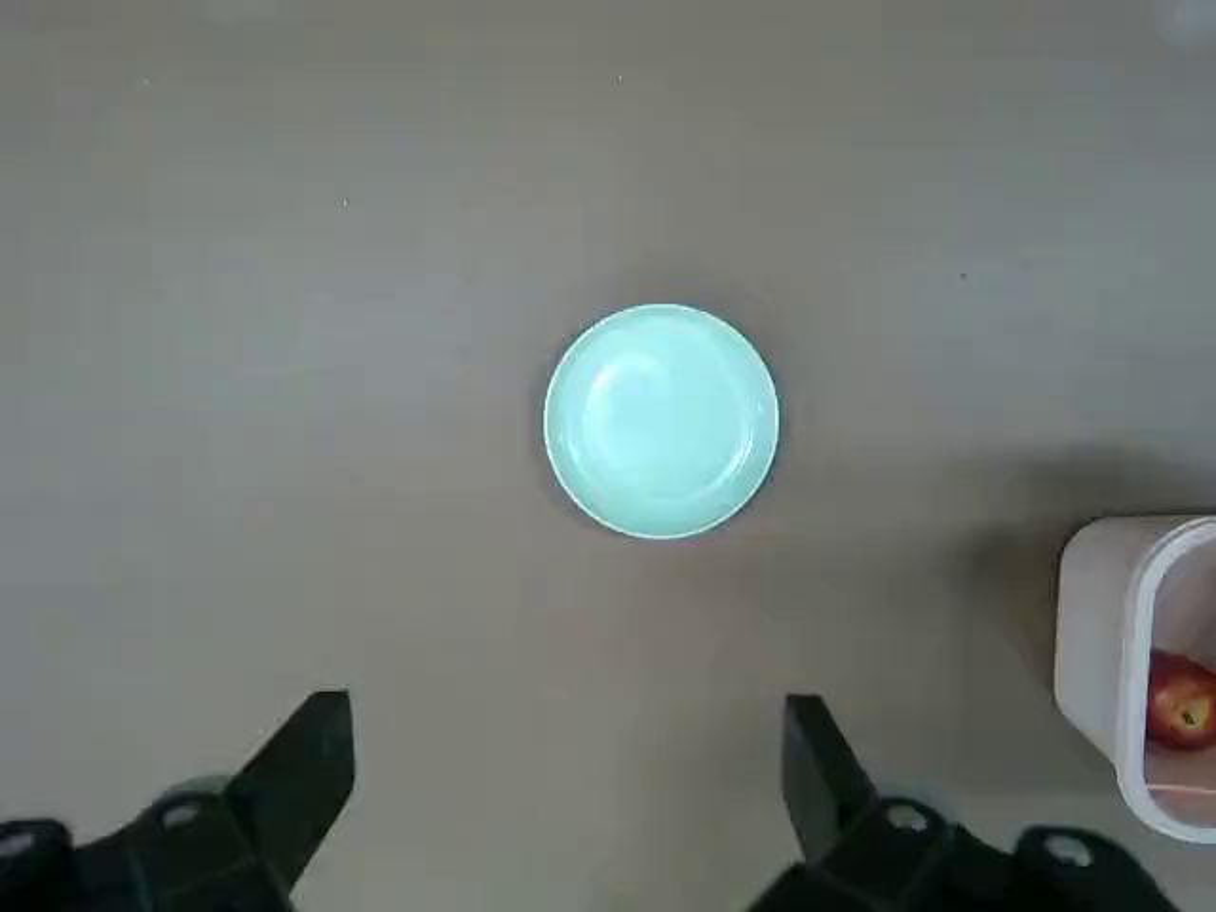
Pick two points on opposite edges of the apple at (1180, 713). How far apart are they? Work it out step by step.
Physical size ≈ 7.3 cm
Endpoints: (1180, 656), (1180, 747)
Apparent size = 747 − 656 = 91 px
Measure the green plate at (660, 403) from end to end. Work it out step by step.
Physical size ≈ 20.0 cm
Endpoints: (661, 304), (661, 538)
Apparent size = 538 − 304 = 234 px
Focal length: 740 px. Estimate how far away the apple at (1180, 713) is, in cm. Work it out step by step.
Distance from the camera = focal length × physical size / apparent size = 740 × 7.3 / 91 = 59.4 cm
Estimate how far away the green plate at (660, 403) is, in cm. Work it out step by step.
Distance from the camera = focal length × physical size / apparent size = 740 × 20.0 / 234 = 63.2 cm
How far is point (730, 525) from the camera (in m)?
0.659
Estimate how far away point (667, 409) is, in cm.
64.2
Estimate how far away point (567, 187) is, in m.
0.636
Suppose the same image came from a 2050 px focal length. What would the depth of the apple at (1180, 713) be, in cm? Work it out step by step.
Distance from the camera = focal length × physical size / apparent size = 2050 × 7.3 / 91 = 164.5 cm
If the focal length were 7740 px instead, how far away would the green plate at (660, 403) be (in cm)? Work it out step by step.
Distance from the camera = focal length × physical size / apparent size = 7740 × 20.0 / 234 = 661.5 cm
